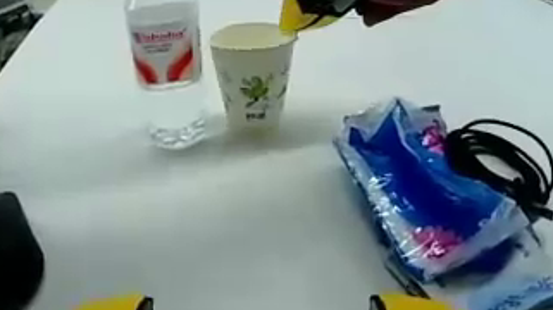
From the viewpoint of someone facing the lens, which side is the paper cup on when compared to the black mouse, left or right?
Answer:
Left
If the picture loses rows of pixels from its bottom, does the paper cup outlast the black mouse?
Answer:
Yes
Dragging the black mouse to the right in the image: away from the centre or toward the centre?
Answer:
Toward the centre
